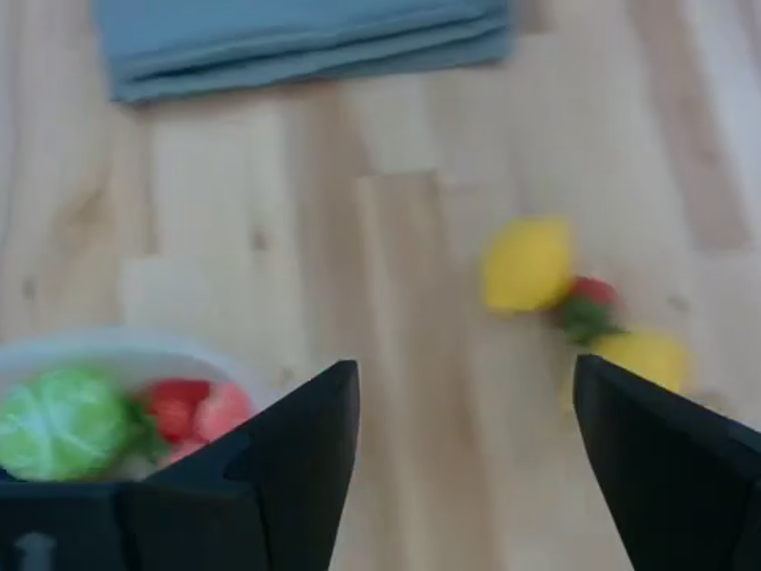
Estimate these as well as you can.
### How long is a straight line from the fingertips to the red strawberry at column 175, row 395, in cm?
17.0 cm

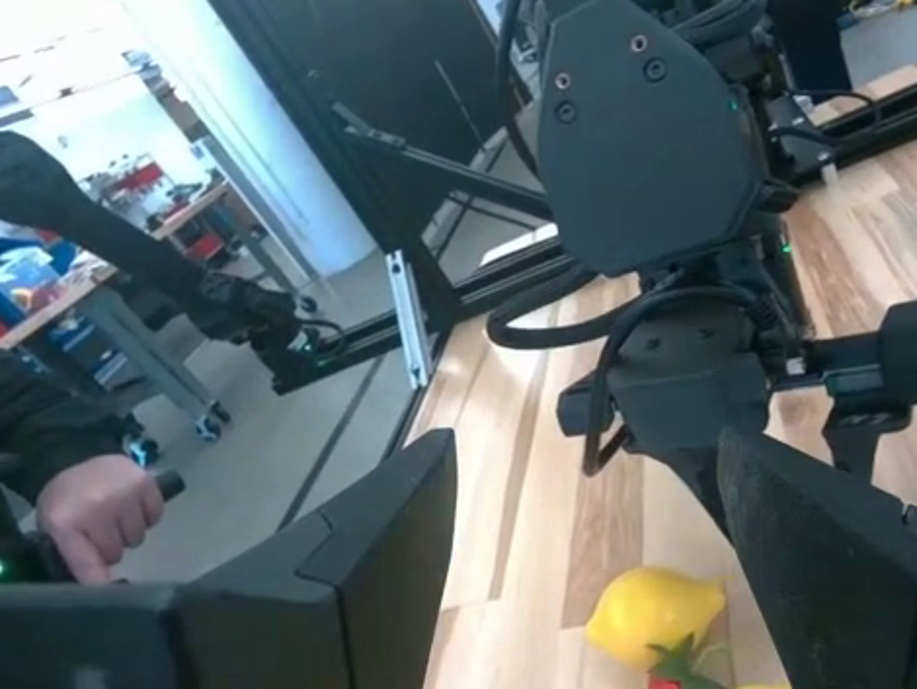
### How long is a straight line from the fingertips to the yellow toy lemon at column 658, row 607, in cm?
19.9 cm

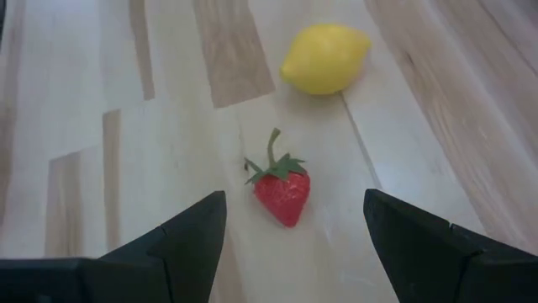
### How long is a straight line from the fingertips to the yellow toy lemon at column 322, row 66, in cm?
8.8 cm

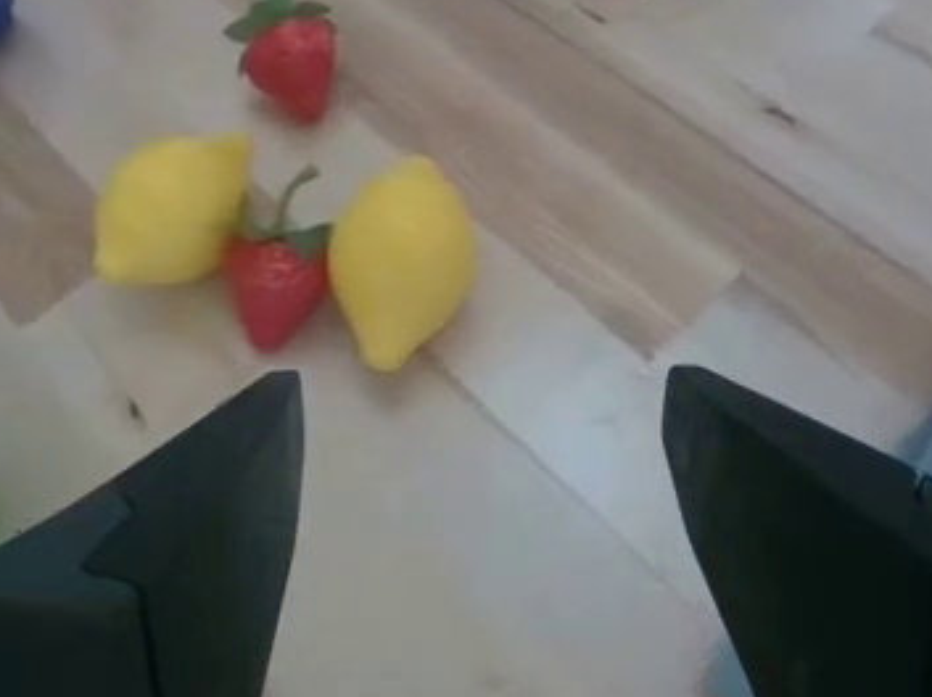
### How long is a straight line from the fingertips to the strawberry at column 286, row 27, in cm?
21.5 cm

